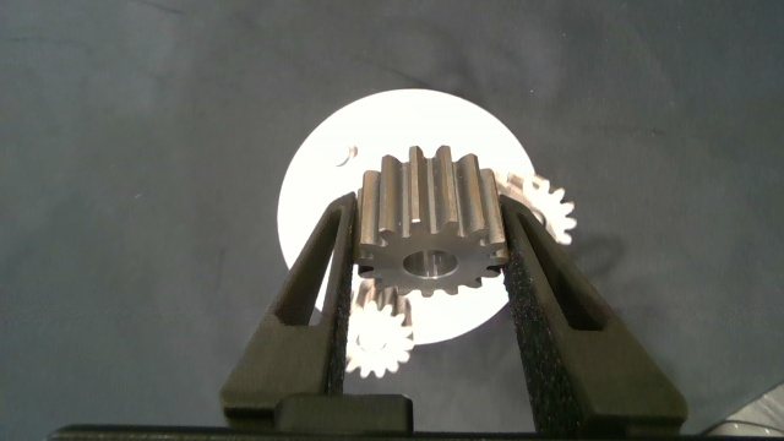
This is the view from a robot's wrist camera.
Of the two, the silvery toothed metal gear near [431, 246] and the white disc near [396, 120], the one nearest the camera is the silvery toothed metal gear.
